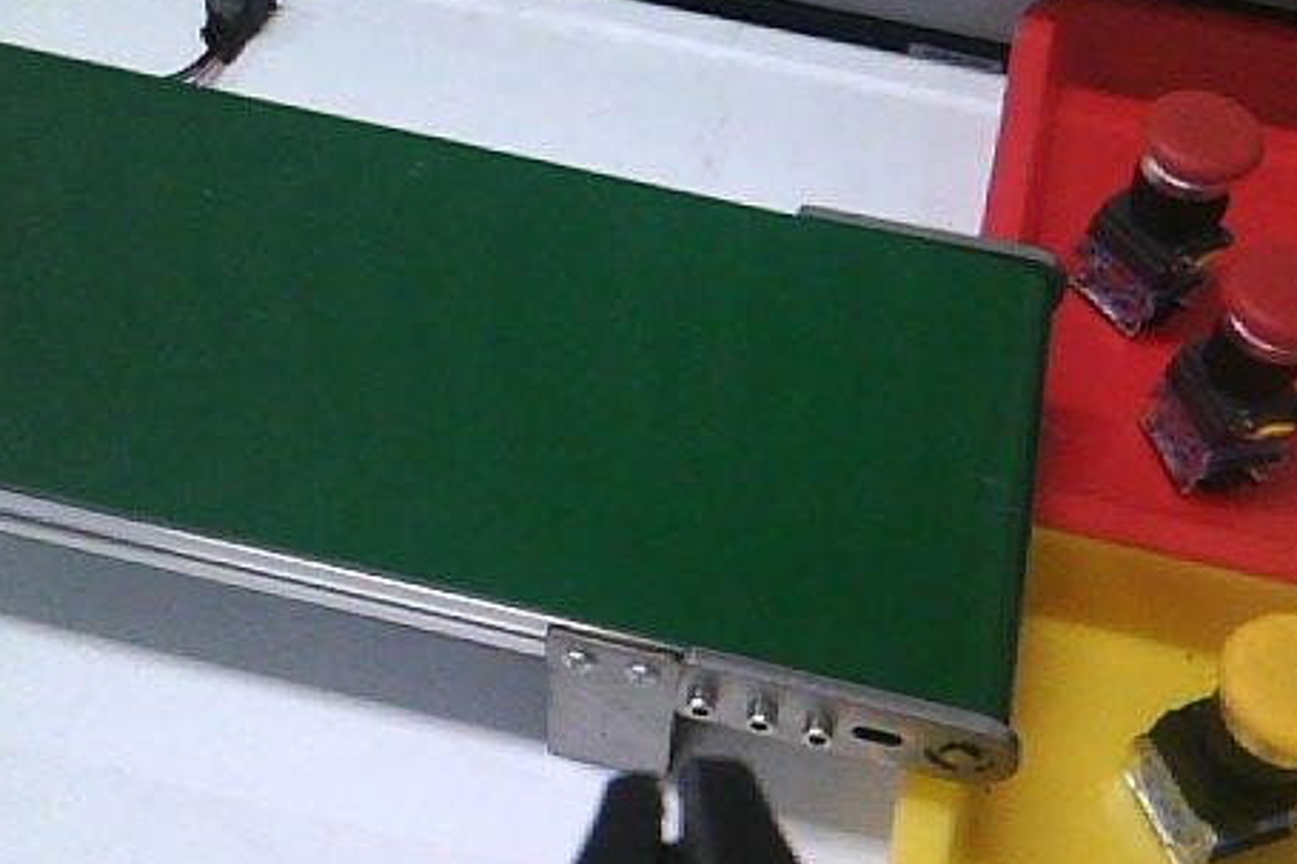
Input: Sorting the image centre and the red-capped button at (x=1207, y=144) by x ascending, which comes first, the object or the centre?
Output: The centre.
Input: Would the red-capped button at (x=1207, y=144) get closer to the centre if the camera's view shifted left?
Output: No.
